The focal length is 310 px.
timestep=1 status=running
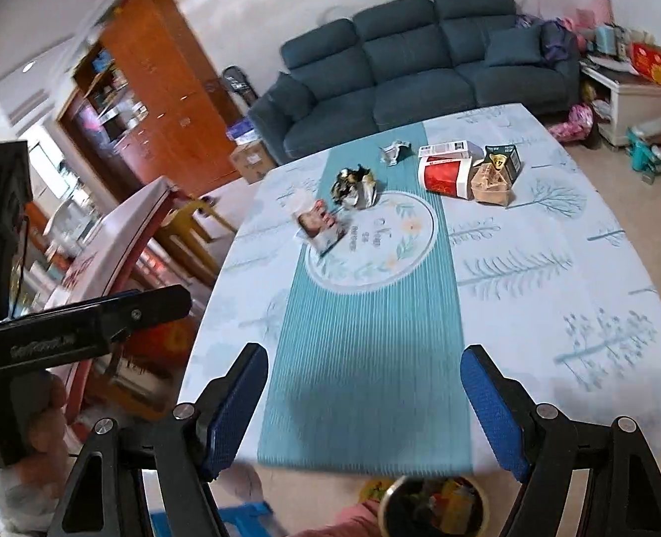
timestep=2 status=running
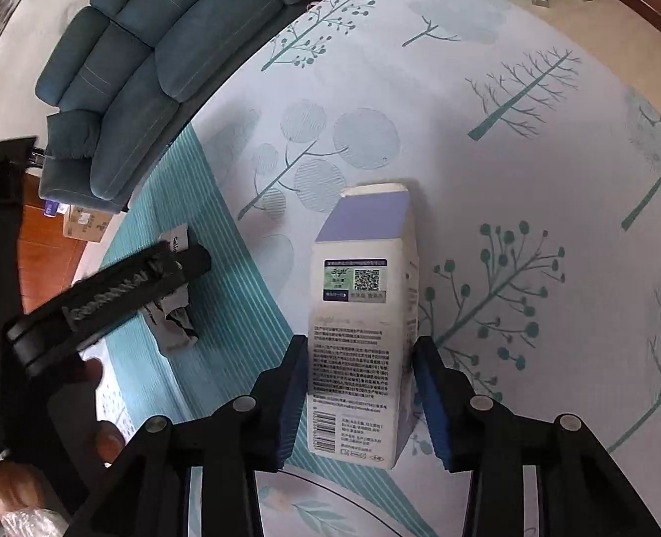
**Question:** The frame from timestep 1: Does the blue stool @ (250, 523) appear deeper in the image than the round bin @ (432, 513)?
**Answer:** yes

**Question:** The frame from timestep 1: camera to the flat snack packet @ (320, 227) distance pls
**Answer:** 427 mm

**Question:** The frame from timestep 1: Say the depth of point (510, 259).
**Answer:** 299 mm

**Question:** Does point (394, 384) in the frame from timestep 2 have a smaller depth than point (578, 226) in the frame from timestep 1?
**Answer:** yes

